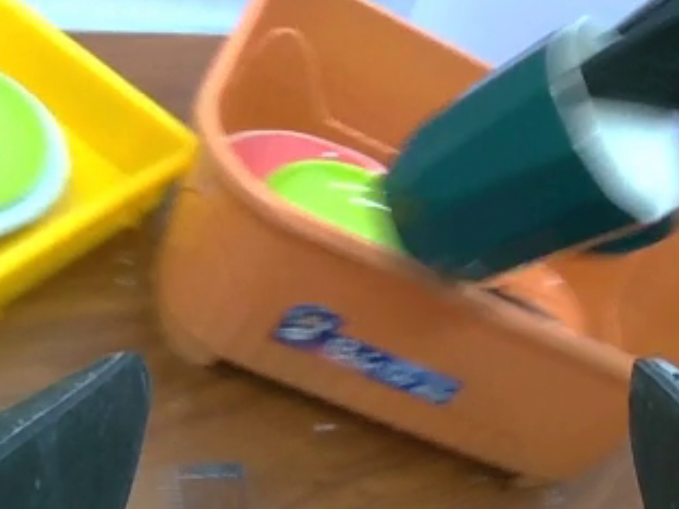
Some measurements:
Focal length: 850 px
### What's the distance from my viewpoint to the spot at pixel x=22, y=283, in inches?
Maybe 21.0 inches.

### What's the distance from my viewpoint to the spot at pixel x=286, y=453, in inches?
Maybe 21.6 inches.

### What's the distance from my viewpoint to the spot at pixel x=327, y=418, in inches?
Maybe 22.9 inches.

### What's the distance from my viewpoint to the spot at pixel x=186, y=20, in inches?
Maybe 33.7 inches.

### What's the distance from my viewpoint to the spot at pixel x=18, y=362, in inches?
Maybe 20.3 inches.

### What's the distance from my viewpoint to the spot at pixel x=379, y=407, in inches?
Maybe 21.9 inches.

